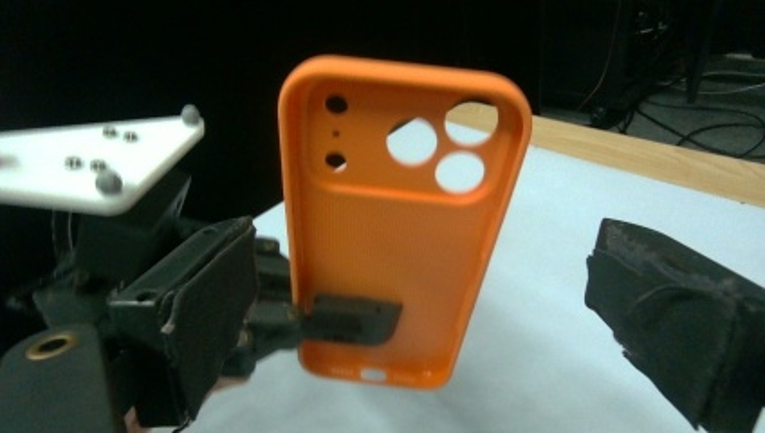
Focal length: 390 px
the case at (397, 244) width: 8 cm
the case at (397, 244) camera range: 15 cm
